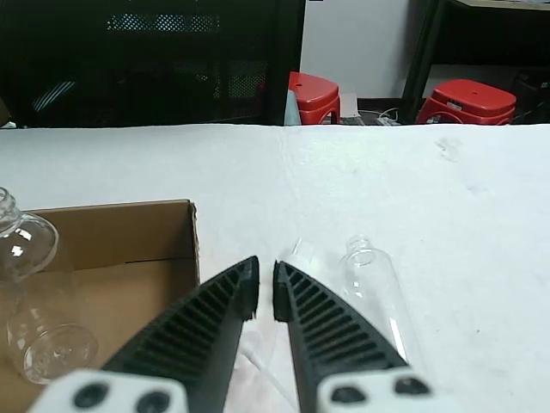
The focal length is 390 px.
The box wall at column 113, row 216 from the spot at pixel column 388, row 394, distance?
21.9 cm.

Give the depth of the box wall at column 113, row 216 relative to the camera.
24.8 cm.

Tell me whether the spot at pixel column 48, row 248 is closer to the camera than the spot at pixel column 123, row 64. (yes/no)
Yes.

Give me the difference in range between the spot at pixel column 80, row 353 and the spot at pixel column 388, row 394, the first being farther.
14.7 cm.

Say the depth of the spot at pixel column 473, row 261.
30.7 cm.

